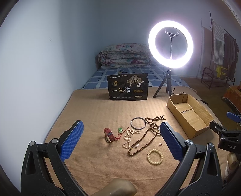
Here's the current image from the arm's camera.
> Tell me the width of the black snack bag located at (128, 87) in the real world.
6.3 in
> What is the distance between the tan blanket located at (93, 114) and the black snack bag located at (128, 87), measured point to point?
9.9 in
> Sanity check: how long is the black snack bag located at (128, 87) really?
9.2 in
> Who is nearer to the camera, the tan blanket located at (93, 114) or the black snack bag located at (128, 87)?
the tan blanket
